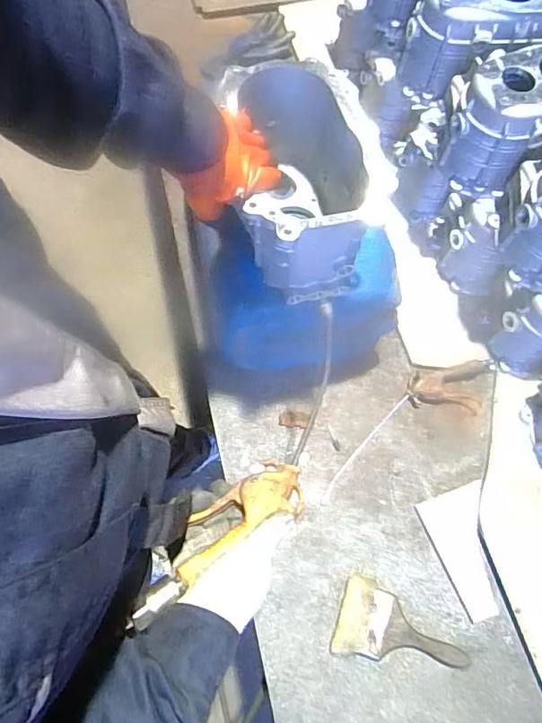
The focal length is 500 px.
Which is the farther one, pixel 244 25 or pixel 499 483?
pixel 244 25

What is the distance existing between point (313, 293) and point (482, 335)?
15.89 inches

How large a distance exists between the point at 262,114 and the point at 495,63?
0.353 meters

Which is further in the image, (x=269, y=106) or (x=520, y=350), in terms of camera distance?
(x=520, y=350)

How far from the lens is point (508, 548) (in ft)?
2.585

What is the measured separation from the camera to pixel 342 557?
0.785 meters

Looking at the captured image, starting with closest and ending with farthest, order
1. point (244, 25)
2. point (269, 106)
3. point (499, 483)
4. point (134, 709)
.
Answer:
point (134, 709)
point (269, 106)
point (499, 483)
point (244, 25)

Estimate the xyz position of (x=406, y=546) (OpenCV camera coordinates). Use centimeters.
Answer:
(21.5, 29.3, 79.6)

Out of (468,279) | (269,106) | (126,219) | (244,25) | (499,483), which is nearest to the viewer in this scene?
(269,106)

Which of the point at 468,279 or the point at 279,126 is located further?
the point at 468,279

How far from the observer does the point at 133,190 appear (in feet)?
4.720

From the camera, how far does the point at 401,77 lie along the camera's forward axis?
3.016 ft

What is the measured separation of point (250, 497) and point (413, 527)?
0.465 meters

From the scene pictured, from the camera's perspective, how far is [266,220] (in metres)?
0.541

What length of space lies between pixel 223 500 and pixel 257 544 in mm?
56

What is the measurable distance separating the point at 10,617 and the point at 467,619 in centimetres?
76.2

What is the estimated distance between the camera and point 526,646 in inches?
29.10

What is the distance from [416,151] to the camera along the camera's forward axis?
89.7 cm

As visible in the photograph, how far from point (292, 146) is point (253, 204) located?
22.8 cm

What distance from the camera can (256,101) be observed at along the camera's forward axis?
689 millimetres

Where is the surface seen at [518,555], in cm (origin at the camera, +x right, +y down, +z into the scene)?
(38.3, 30.1, 78.1)

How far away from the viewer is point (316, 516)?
0.807m

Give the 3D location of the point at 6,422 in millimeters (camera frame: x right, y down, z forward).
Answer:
(-94, 22, 178)
